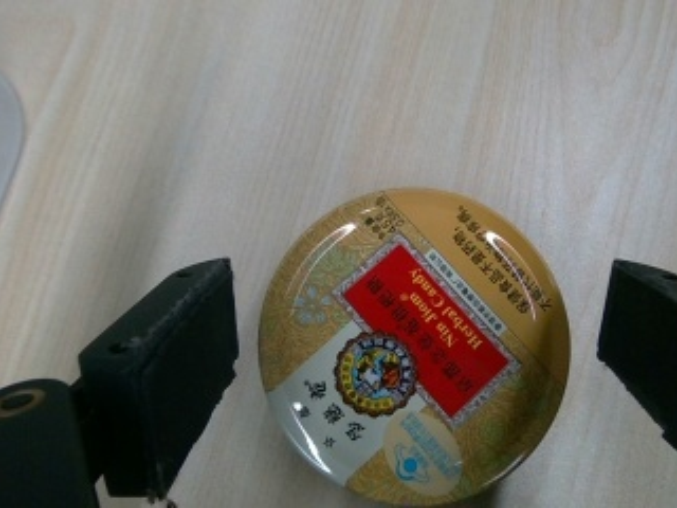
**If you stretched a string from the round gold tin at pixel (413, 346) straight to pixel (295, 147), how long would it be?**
~2.7 in

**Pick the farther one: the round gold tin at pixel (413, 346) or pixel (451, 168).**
pixel (451, 168)

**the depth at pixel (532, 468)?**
~4.6 in

